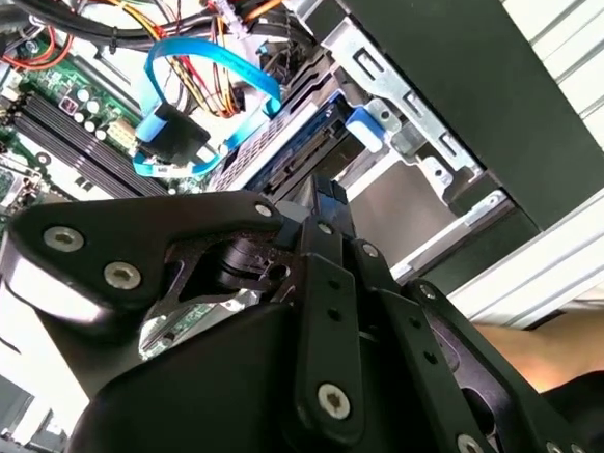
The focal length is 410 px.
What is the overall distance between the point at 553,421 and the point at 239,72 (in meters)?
0.180

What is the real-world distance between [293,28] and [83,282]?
20.6 cm

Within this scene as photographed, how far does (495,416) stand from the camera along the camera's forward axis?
0.095 meters

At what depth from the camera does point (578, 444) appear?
8.7cm

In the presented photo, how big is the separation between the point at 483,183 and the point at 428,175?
22mm

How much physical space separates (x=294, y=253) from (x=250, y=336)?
3.9cm

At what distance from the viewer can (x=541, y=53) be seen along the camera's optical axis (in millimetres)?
306

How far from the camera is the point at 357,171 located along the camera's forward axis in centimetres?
18.5

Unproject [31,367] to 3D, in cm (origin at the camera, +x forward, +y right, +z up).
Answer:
(7.1, -4.8, -2.5)

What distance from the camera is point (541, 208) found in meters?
0.170

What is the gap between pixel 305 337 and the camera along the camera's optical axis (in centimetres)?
7.4

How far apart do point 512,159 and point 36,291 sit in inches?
6.30

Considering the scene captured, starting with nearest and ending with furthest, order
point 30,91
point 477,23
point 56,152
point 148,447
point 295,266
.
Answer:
point 148,447 → point 295,266 → point 477,23 → point 30,91 → point 56,152

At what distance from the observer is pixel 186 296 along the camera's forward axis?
10.5 centimetres

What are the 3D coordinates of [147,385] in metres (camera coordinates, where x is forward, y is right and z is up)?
(0.060, -0.023, -0.023)

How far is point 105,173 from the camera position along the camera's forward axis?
12.62 inches

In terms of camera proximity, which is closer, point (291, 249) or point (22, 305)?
point (22, 305)

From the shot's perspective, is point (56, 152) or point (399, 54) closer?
point (399, 54)

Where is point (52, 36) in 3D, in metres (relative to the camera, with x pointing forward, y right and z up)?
(0.259, -0.160, 0.122)

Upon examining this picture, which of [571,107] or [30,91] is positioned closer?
[571,107]

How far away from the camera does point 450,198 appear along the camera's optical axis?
0.175 metres

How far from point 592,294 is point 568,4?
1.063ft

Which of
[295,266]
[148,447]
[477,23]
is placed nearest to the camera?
[148,447]
